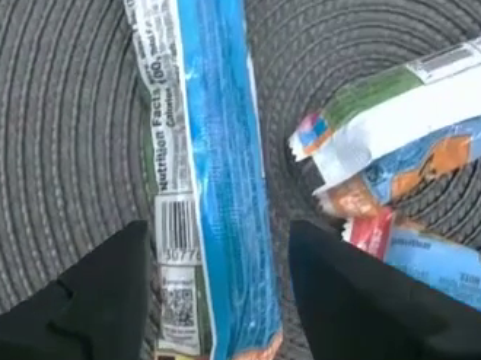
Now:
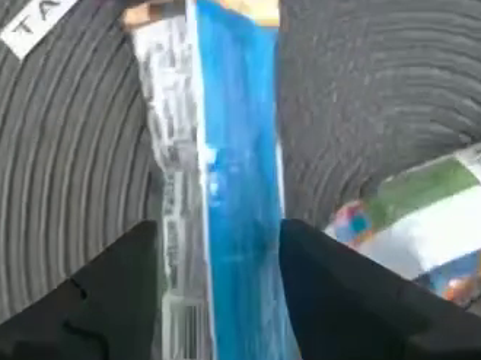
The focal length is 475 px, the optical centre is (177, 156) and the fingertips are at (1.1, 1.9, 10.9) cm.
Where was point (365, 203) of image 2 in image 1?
[325, 108]
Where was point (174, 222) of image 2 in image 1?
[161, 131]
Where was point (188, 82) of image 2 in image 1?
[166, 4]
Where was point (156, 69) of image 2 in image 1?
out of view
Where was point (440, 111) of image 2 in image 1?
[393, 31]
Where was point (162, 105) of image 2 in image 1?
[144, 27]
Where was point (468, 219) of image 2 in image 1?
[412, 114]
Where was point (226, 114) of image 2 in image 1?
[201, 32]
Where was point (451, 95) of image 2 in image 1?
[403, 18]
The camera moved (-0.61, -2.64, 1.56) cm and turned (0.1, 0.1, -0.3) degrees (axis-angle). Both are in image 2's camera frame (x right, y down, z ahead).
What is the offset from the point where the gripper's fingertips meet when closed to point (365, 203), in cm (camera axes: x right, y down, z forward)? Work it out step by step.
Same point in image 1: (325, 108)
Lens distortion: small
Corrected for the turn = (325, 108) rotated by (-0.1, -0.1, 0.3) degrees = (324, 110)
Shift in y = 110 - 203 = -93 px
Pixels from centre = 110 - 156 = -46 px
Depth = (focal length × move down - pixels from centre × move ahead) / shift = (475 × (-2.64) - (-46) × 1.56) / (-93) = (-1254 - (-71.76)) / (-93) = -1182.24 / (-93) = 12.7 cm
Right of the camera = (x - centre x) × depth / focal length = (365 - 177) × 12.7 / 475 = 5.0 cm
Down from the camera = (y - centre y) × depth / focal length = (203 - 156) × 12.7 / 475 = 1.3 cm
Offset = (right, down, depth) - fingertips = (5.0, 1.3, 12.7) - (1.1, 1.9, 10.9) = (3.9, -0.6, 1.8) cm
Would closing now pinch that exact spot? no
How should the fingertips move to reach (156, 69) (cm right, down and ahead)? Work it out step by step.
Same point in image 1: out of view, so can't triangulate
Estimated depth ≈ 12.3 cm
Right of the camera = (x - centre x) × depth / focal length = (156 - 177) × 12.3 / 475 = -0.5 cm
Down from the camera = (y - centre y) × depth / focal length = (69 - 156) × 12.3 / 475 = -2.3 cm
Offset = (right, down, depth) - fingertips = (-0.5, -2.3, 12.3) - (1.1, 1.9, 10.9) = (-1.6, -4.2, 1.4) cm
Would closing now pinch that exact spot? no
